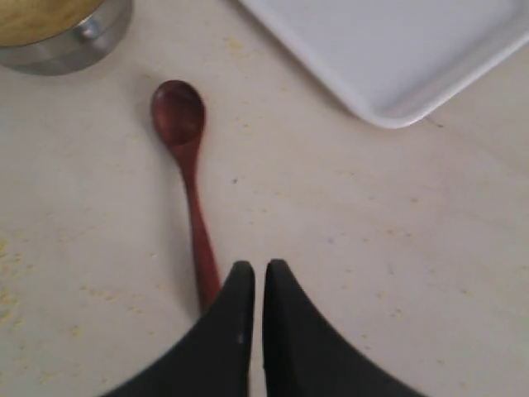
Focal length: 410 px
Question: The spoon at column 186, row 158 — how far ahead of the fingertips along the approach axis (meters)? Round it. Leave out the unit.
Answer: 0.18

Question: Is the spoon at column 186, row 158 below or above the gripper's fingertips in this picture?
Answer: above

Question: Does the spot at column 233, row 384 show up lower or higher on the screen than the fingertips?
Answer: lower

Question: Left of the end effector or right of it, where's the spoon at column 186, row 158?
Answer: left

